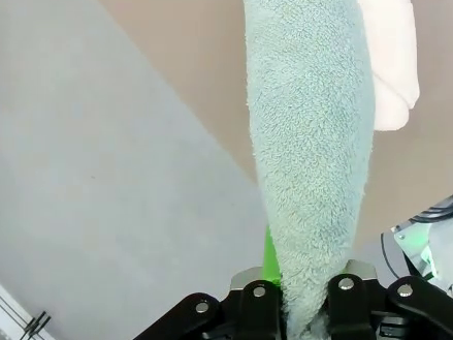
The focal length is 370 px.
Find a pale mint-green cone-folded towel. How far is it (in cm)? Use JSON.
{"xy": [311, 98], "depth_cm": 12.8}
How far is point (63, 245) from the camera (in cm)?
206.2
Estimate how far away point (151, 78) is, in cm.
145.3
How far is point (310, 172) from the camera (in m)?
0.122
